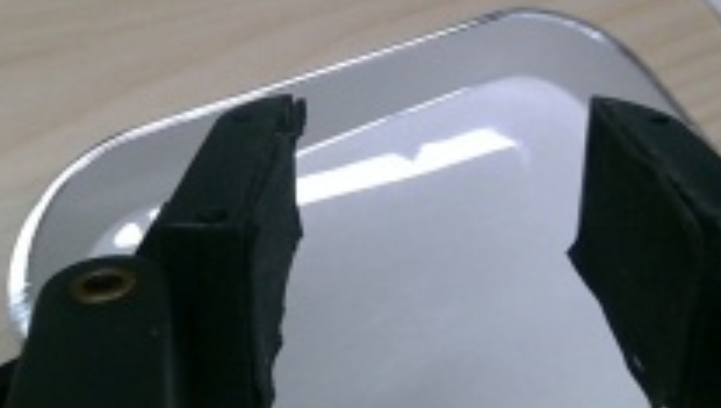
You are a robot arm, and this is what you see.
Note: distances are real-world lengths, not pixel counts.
**Question:** what is distance between the point at x=294, y=294 and the point at x=423, y=308
Round it.
**Answer:** About 3 cm.

**Question:** Does this frame include the silver tray?
**Answer:** Yes.

**Question:** Which is farther out, the point at x=374, y=308 or the point at x=719, y=162?
**Answer:** The point at x=374, y=308.

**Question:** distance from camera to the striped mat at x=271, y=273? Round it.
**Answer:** I can't answer that: there isn't a striped mat in the photo.

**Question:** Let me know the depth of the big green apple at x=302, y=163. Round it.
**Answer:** I can't find the big green apple in this picture.

